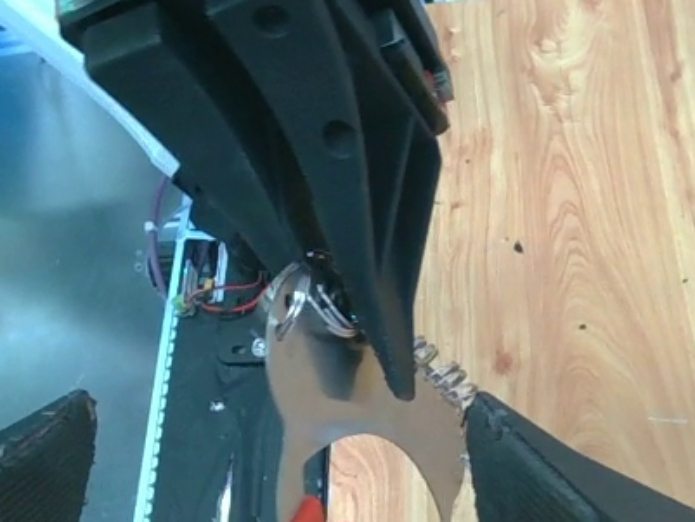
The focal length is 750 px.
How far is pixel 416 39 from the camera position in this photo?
0.21 metres

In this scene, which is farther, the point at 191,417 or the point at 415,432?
the point at 191,417

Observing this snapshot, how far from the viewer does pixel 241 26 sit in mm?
152

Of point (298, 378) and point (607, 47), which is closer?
point (298, 378)

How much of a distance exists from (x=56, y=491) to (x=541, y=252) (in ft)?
1.50

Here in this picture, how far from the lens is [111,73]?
0.525 feet

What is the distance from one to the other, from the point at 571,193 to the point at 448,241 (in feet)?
0.31

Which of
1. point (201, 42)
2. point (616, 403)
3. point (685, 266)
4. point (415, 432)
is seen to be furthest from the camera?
point (685, 266)

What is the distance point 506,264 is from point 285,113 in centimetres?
39.1

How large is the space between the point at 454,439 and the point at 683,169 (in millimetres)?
402

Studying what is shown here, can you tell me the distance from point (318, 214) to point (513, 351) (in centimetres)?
34.9

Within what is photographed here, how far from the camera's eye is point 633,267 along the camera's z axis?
20.35 inches

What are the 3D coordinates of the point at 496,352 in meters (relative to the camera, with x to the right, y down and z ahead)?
(0.100, 0.062, 0.505)

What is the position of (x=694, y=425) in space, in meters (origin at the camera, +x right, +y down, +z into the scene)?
(0.211, 0.101, 0.458)

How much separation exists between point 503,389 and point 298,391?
0.33 meters

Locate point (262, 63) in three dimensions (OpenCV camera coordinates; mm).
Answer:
(-18, -41, 158)

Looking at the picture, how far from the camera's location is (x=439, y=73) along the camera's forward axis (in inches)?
8.76

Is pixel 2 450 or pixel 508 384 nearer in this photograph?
pixel 2 450

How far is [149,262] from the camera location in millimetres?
592

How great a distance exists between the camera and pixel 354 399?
20.2cm

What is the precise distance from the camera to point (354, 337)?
20.3 centimetres

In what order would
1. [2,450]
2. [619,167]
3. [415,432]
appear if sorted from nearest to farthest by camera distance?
[2,450] < [415,432] < [619,167]

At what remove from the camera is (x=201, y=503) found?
1.590 feet
